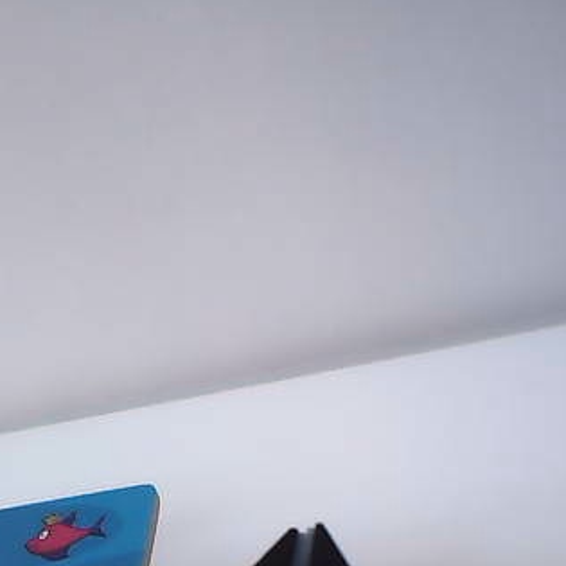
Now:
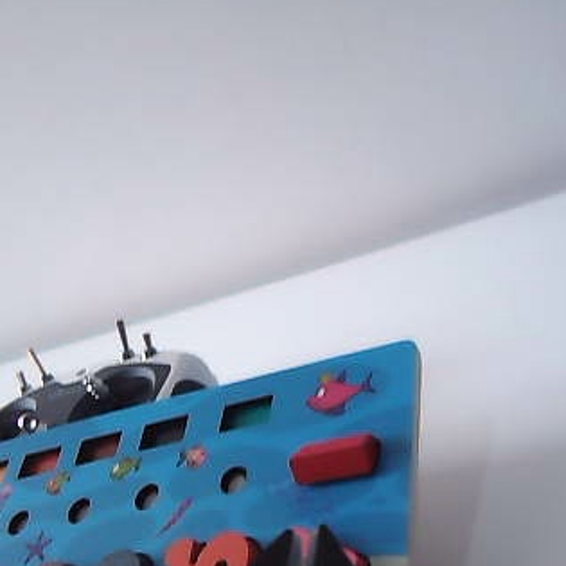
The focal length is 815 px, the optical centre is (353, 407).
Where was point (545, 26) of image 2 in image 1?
[313, 223]
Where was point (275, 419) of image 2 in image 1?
out of view
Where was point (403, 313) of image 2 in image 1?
[154, 468]
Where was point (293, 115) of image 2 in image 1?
[64, 265]
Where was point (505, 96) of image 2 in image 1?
[274, 278]
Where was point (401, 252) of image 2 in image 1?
[161, 410]
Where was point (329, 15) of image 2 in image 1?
[111, 178]
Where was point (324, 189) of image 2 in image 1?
[88, 340]
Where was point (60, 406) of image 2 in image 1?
out of view
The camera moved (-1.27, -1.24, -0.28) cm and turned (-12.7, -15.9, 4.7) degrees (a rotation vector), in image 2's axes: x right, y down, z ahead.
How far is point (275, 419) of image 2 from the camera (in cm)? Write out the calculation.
Match in image 1: out of view, so can't triangulate
Depth by eye ~ 34.8 cm
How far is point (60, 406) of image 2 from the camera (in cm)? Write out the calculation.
Match in image 1: out of view, so can't triangulate
Depth by eye ~ 45.8 cm
